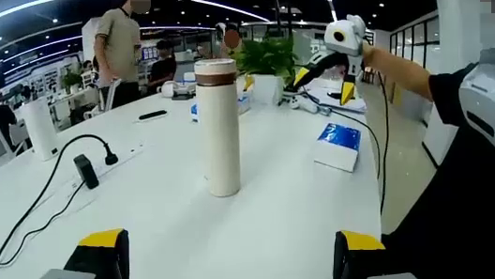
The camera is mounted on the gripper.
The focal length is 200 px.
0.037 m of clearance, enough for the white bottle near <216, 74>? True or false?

false

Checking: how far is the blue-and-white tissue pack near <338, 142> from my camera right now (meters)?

0.400

